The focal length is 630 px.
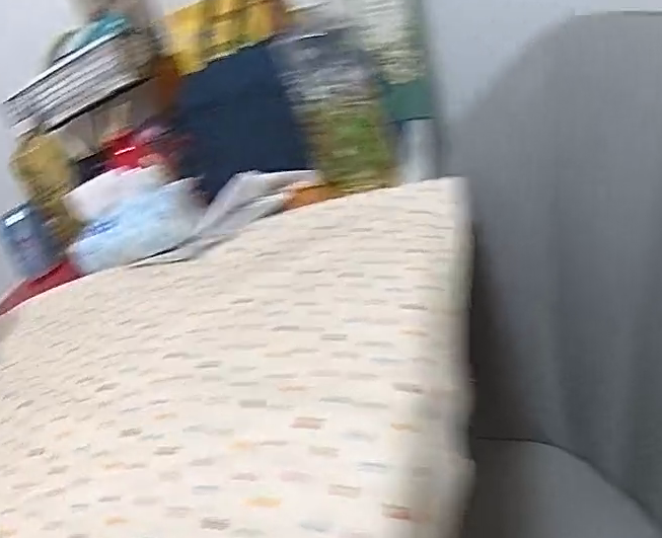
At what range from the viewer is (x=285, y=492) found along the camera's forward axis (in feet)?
0.899

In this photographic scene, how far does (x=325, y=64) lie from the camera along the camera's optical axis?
61.5 cm

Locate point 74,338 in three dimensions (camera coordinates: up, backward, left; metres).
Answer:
(-0.052, -0.561, 0.246)

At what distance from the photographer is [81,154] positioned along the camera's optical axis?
978mm

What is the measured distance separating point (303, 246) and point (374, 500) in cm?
32.7

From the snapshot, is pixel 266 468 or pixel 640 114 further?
pixel 640 114

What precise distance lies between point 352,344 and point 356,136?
0.322m

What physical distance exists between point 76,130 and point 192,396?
2.528 feet

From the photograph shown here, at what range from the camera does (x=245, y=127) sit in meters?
0.733

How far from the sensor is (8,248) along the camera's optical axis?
838 millimetres

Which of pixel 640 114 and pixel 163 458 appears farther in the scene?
pixel 640 114

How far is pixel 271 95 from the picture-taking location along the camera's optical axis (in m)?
0.710

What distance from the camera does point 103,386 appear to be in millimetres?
446

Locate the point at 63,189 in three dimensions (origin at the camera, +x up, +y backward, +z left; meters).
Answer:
(0.148, -0.925, 0.420)

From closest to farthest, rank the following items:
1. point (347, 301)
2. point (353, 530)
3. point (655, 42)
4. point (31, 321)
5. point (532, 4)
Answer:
point (353, 530)
point (347, 301)
point (655, 42)
point (31, 321)
point (532, 4)

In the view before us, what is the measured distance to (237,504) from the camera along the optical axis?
0.911ft

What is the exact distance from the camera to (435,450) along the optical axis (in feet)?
0.967

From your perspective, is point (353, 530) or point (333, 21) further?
point (333, 21)

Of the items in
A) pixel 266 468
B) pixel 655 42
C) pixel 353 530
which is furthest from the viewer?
pixel 655 42

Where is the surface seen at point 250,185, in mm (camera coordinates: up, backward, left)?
(101, -732, 95)

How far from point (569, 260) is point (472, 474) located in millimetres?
256

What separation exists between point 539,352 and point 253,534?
447mm

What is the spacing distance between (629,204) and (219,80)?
1.579 feet
